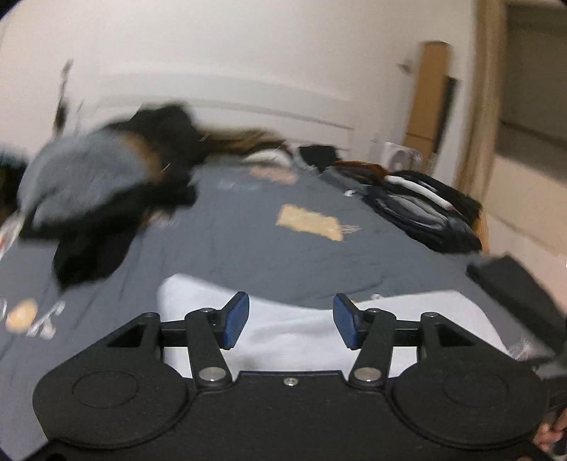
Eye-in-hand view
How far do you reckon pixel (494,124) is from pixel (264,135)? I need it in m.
1.49
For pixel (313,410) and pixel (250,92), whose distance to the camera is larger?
pixel (250,92)
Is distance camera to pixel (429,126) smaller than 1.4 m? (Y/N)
N
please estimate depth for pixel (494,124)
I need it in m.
1.23
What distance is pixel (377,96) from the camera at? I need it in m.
1.81
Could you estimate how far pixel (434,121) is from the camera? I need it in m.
1.68
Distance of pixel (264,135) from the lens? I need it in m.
1.40
